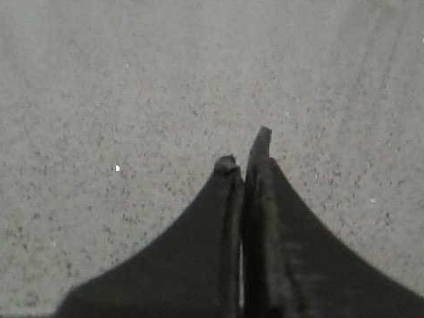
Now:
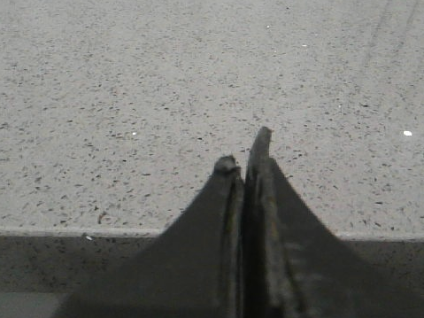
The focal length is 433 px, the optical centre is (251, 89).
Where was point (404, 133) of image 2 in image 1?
[370, 203]
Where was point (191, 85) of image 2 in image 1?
[189, 166]
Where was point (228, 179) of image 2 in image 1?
on the gripper
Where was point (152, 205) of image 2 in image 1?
hidden
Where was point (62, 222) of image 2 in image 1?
hidden
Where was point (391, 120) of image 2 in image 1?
[359, 190]
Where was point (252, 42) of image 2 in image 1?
[241, 114]
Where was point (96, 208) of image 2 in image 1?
hidden
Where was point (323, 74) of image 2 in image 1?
[303, 146]
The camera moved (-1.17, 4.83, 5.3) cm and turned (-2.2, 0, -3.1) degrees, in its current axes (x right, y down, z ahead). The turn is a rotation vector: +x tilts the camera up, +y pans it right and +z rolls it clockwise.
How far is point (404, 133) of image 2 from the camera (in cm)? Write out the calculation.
In image 1: (370, 203)
Lens distortion: small
With the camera's turn undone = (370, 203) rotated by (2.2, 0, 3.1) degrees = (363, 192)
Parallax in y = 192 - 133 = 59 px
Pixels from centre = 192 - 89 = 103 px
Depth = (focal length · move down - pixels from centre · move ahead) / parallax = (433 · 4.83 - 103 · 5.3) / 59 = (2091.39 - 545.9) / 59 = 1545.49 / 59 = 26.2 cm
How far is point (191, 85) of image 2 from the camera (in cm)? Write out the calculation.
In image 1: (189, 166)
Lens distortion: small
With the camera's turn undone = (189, 166) rotated by (2.2, 0, 3.1) degrees = (186, 146)
Parallax in y = 146 - 85 = 61 px
Pixels from centre = 146 - 89 = 57 px
Depth = (focal length · move down - pixels from centre · move ahead) / parallax = (433 · 4.83 - 57 · 5.3) / 61 = (2091.39 - 302.1) / 61 = 1789.29 / 61 = 29.3 cm
